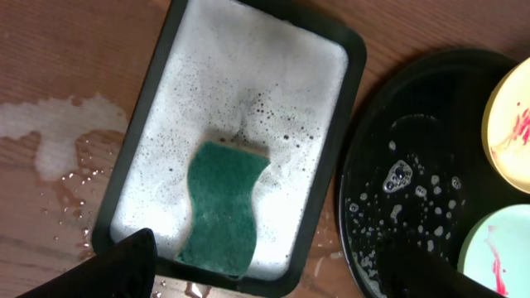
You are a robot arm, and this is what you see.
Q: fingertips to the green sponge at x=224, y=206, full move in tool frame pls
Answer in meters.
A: The gripper should go 0.039m left, 0.085m down and 0.130m forward.
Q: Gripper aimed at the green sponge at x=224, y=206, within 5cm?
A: no
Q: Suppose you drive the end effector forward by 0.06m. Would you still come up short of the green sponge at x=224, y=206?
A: yes
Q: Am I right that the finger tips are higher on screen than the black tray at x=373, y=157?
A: No.
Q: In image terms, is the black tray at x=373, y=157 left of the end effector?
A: no
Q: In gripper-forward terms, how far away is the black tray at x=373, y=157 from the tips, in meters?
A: Approx. 0.203m.
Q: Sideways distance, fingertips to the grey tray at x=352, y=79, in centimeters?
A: About 9.5cm right.
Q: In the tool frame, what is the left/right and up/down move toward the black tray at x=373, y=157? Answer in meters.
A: To line the gripper up with the black tray at x=373, y=157 in its own frame, it should move 0.123m right and 0.072m down.
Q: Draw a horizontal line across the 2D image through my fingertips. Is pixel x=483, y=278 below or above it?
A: In the 2D image, pixel x=483, y=278 is below the fingertips.
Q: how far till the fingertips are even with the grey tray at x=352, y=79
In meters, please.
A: Still 0.229m.
